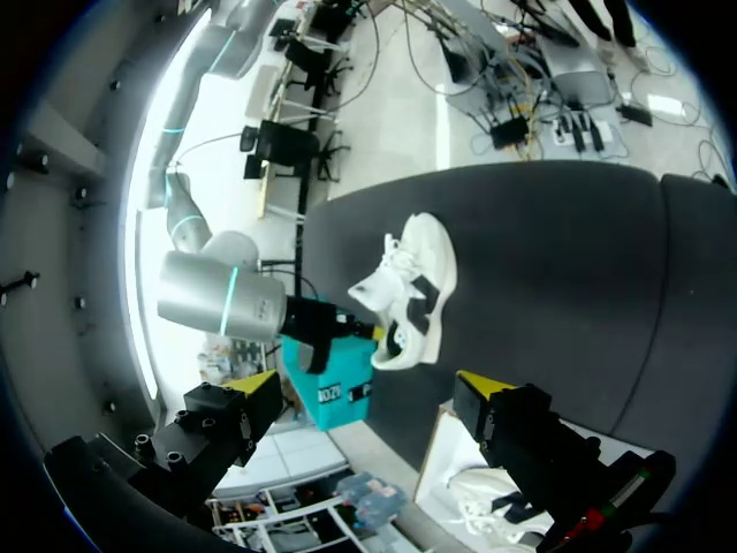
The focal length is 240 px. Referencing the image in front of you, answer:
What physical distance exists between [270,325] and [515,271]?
353mm

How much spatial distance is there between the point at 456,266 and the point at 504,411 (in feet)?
1.193

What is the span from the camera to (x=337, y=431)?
2741 millimetres

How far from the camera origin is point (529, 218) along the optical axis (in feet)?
0.947

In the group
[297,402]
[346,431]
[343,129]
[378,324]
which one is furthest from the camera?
[297,402]

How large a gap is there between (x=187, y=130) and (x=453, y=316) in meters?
3.762

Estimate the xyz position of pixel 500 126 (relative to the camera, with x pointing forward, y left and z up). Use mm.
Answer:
(827, -597, 723)

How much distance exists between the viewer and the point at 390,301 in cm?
39.1

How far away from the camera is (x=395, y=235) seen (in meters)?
0.547

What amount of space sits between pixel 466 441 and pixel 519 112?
1214 mm

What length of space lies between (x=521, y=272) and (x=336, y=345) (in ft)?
1.452

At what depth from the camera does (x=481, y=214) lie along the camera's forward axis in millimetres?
358

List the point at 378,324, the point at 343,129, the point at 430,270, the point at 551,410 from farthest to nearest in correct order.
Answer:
the point at 343,129 > the point at 378,324 > the point at 430,270 > the point at 551,410

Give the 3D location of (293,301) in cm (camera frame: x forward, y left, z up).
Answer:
(33.8, 11.1, -2.6)

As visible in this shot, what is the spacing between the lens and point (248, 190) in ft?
8.997

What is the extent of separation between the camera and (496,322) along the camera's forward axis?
343 mm

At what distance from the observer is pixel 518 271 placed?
310 millimetres

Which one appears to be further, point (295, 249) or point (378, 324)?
point (295, 249)

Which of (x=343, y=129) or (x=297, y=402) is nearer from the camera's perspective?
(x=343, y=129)

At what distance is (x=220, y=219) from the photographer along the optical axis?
2.619 meters

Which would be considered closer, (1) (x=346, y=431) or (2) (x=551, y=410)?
(2) (x=551, y=410)

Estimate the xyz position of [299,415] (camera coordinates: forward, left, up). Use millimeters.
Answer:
(3076, 1025, -1923)

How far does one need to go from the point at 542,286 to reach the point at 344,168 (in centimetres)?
238.1
